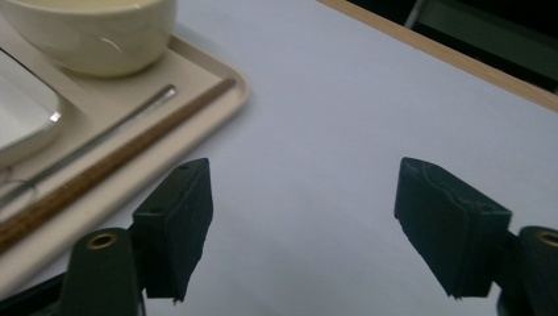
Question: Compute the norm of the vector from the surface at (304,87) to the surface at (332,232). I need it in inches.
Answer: around 5.7 inches

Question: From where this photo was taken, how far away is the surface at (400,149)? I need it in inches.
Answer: around 9.4 inches

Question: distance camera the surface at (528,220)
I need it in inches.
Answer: around 8.3 inches

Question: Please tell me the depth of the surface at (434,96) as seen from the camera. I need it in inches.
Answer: around 11.7 inches

